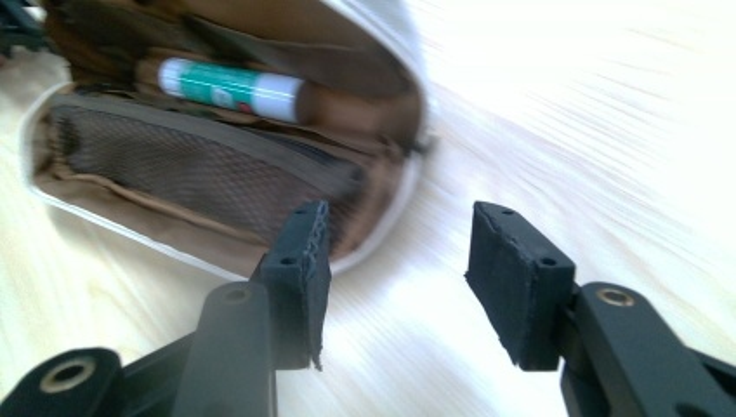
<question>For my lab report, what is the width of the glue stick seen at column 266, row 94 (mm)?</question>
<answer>23</answer>
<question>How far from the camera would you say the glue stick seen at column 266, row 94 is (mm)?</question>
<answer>206</answer>
